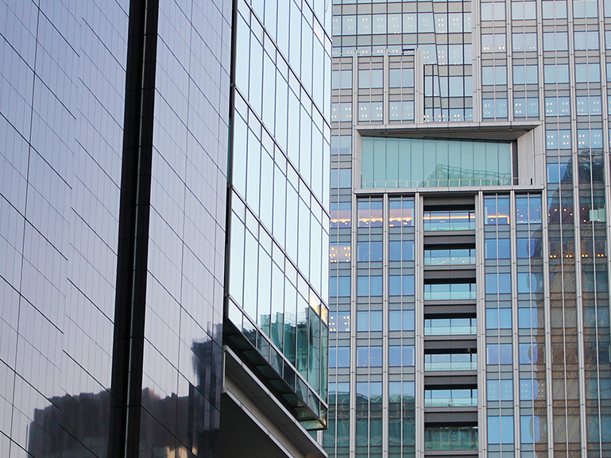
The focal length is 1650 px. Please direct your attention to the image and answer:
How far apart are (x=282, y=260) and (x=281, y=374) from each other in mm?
5107

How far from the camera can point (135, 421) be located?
48.6m

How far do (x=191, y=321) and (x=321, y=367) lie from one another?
605 inches

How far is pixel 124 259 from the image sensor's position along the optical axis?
50.3 meters

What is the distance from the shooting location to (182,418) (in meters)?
52.4

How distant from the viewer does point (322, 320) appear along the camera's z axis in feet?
229

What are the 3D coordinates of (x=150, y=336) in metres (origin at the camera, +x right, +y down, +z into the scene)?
(-4.71, 3.26, 50.16)

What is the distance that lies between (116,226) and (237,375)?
11954 millimetres

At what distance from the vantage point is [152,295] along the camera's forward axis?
5067cm

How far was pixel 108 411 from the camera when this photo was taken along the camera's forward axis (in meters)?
47.7

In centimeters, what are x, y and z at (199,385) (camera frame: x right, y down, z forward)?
(-351, 516, 5433)

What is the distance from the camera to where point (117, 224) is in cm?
5004

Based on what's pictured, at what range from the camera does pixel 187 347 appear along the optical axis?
53418mm

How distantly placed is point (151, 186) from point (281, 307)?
47.4ft

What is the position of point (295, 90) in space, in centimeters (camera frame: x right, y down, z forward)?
(-40, -582, 6973)

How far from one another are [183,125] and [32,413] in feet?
48.9

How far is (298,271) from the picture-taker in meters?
67.8

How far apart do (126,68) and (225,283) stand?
393 inches
